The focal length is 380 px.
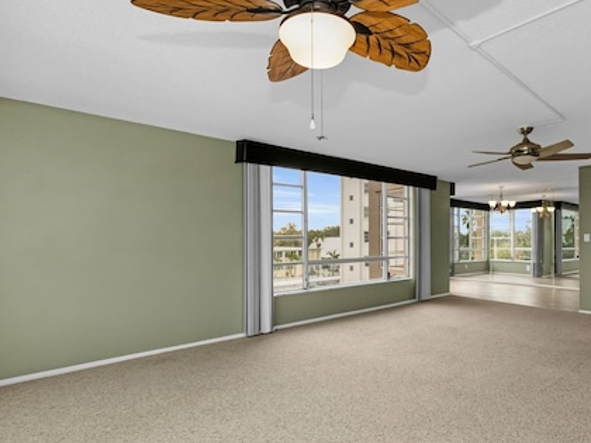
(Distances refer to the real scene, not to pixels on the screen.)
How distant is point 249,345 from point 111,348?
1416 millimetres

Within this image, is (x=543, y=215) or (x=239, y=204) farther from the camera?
(x=543, y=215)

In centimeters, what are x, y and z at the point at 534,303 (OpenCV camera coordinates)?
(459, 157, 678)

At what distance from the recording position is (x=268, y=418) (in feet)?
8.77

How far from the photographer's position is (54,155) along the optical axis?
3.91 m

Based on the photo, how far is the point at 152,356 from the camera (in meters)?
4.24

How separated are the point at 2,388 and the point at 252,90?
331cm

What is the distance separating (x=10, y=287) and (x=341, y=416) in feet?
10.2

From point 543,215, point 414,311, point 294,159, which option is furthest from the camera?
point 543,215

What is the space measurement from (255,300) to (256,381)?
1642 mm

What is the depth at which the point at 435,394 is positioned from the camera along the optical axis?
2.90 meters

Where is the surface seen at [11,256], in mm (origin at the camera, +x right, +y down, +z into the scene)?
(-2460, 326, 3687)

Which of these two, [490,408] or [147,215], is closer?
[490,408]

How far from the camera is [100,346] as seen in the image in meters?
4.03

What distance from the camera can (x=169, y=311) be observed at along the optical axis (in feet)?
14.6

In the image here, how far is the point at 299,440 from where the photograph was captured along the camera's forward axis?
2.35 meters

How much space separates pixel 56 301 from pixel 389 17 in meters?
3.81

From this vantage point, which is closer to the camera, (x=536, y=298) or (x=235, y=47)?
(x=235, y=47)

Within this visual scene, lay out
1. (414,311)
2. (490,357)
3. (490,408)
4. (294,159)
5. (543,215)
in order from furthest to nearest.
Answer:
(543,215)
(414,311)
(294,159)
(490,357)
(490,408)

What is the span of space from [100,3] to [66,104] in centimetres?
196

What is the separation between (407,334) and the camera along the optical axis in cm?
481

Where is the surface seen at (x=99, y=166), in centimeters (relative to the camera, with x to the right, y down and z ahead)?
(-192, -53, 412)

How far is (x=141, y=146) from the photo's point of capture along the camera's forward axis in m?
4.37
